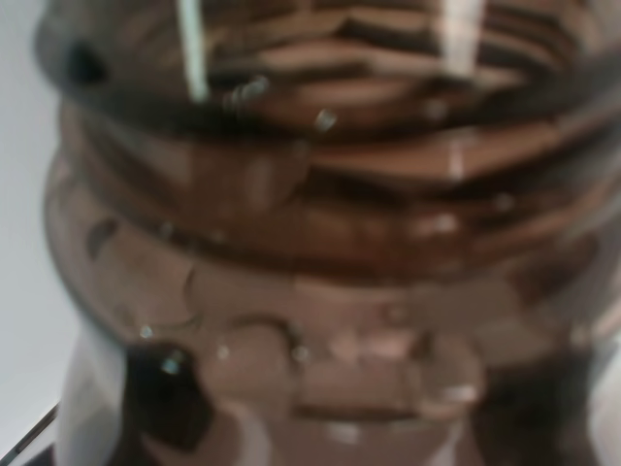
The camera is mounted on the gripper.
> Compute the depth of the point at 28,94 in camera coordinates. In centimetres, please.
The point at 28,94 sits about 32.6 centimetres away.
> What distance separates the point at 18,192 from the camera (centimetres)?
Estimated at 32.4 centimetres.
